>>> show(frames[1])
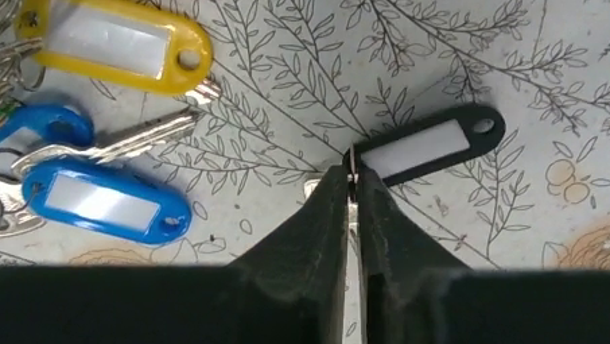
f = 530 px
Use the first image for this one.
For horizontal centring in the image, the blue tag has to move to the right.
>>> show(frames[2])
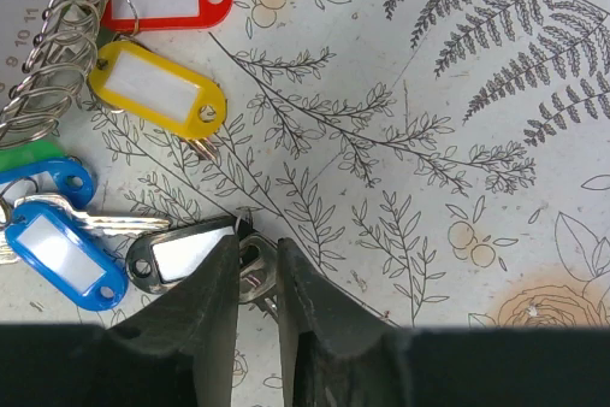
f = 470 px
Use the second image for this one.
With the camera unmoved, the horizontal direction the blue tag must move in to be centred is right.
